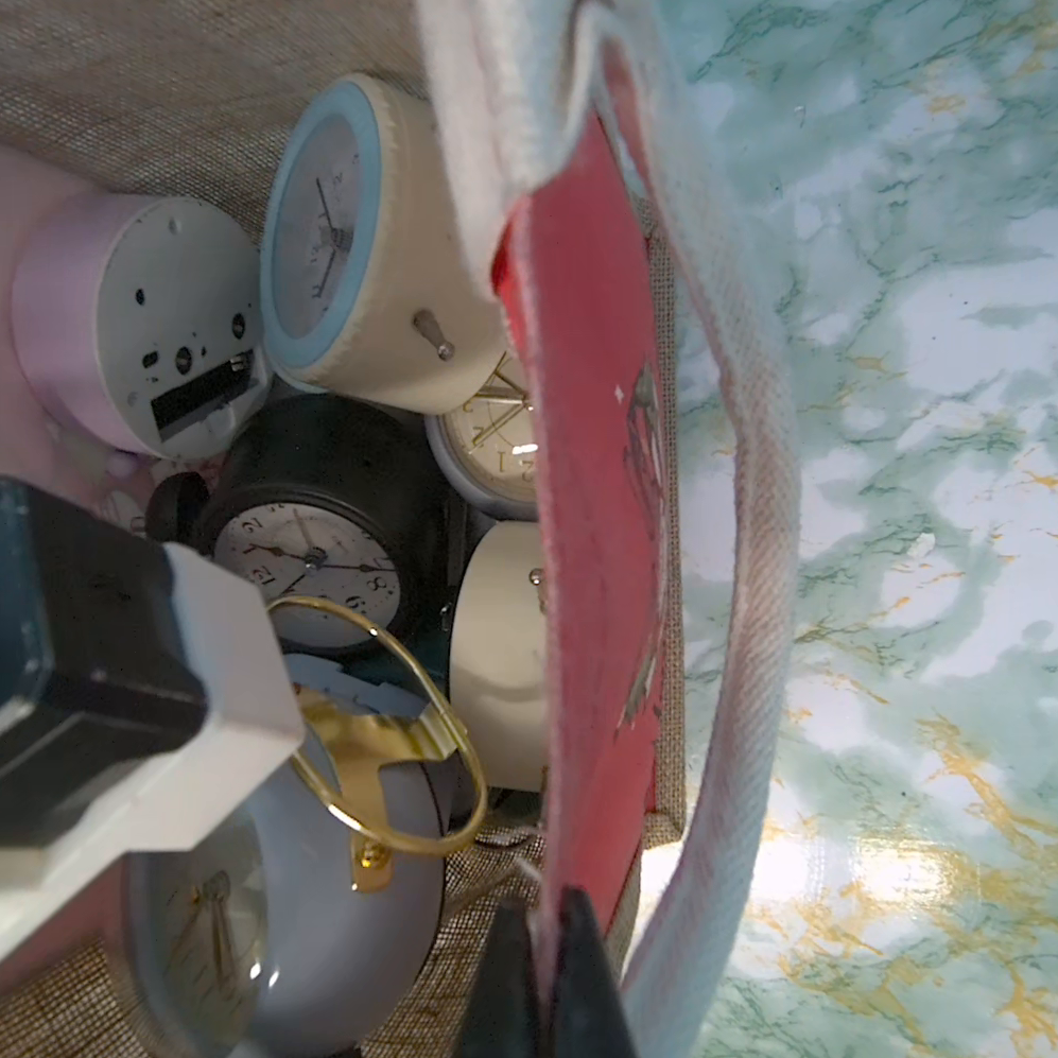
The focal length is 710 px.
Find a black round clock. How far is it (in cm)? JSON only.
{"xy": [318, 516], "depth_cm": 23.4}
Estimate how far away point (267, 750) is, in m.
0.117
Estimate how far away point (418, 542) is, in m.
0.251
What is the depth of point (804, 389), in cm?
29.1
